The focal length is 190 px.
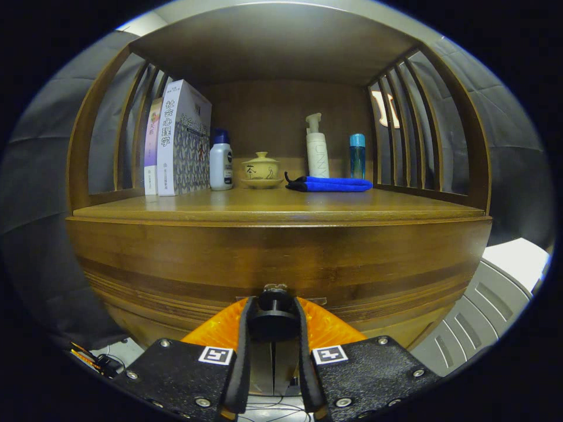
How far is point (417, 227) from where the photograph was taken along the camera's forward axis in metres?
0.132

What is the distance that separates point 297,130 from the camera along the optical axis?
17.69 inches

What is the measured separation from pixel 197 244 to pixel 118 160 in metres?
0.253

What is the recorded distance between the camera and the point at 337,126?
1.462 feet

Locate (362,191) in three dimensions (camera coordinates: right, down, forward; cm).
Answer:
(14.5, -4.1, 32.3)

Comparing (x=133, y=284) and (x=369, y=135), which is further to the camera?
(x=369, y=135)

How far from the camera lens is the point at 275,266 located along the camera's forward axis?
0.137m

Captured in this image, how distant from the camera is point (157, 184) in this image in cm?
29.4

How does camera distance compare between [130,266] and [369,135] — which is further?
[369,135]

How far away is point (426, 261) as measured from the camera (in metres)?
0.137

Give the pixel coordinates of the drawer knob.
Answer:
(274, 309)

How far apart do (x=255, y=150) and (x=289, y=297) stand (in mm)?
416

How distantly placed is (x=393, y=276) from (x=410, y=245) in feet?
0.113

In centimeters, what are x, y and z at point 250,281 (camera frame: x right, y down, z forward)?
(-2.4, 6.3, 13.9)

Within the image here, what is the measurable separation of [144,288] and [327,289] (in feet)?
0.576

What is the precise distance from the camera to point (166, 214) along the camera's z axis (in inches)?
5.31

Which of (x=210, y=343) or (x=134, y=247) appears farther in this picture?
(x=134, y=247)

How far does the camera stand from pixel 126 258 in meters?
0.137
